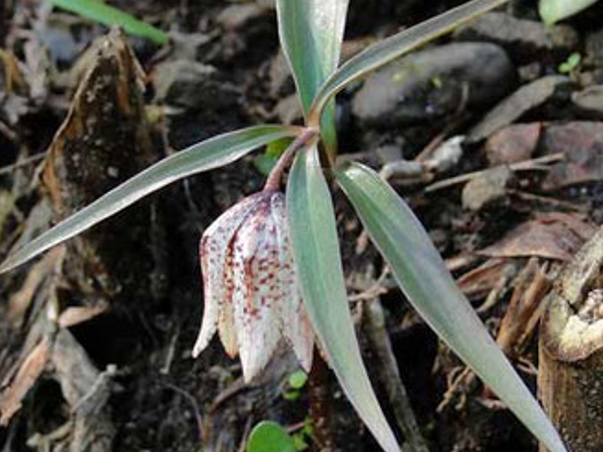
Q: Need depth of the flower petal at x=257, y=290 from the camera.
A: 288 mm
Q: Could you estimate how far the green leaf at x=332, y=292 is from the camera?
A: 270 mm
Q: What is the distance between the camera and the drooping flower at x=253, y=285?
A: 288 mm
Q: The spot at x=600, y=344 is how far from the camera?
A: 267 mm
